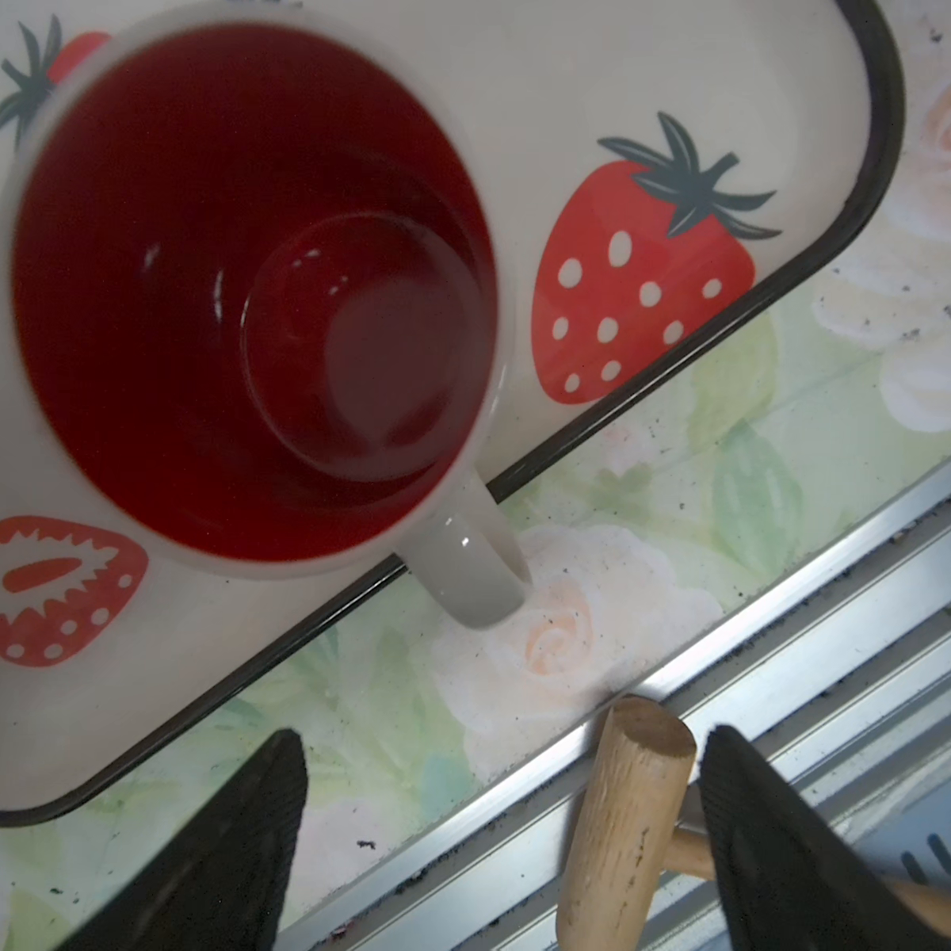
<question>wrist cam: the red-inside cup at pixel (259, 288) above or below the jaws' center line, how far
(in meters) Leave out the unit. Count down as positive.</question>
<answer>-0.060</answer>
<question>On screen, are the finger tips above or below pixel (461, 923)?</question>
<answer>above</answer>
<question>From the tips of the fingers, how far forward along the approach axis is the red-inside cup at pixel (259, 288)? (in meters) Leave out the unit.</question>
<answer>0.097</answer>
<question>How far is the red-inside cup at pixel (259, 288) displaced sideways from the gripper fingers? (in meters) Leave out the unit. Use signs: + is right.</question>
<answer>-0.069</answer>
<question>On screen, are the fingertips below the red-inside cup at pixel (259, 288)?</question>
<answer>yes</answer>
